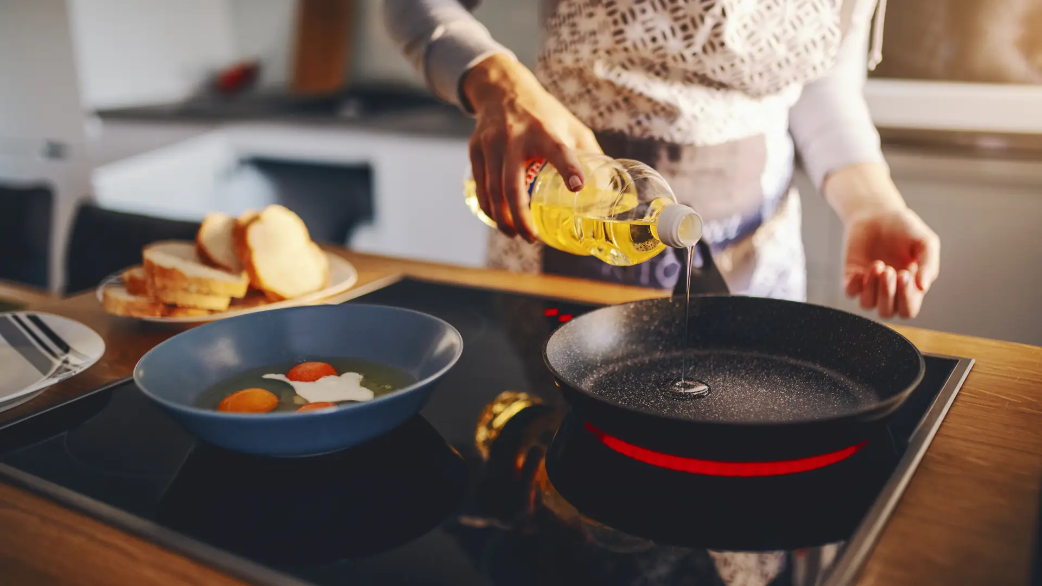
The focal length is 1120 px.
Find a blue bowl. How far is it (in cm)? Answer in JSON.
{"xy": [290, 344], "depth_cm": 87.9}
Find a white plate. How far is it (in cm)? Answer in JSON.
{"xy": [321, 296], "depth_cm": 109.3}
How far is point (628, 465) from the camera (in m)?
0.738
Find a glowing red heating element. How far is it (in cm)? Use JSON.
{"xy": [723, 465], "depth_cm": 71.3}
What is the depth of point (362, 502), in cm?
70.4
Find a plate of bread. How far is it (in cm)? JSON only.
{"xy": [229, 270], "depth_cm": 110.4}
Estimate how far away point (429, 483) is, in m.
0.727
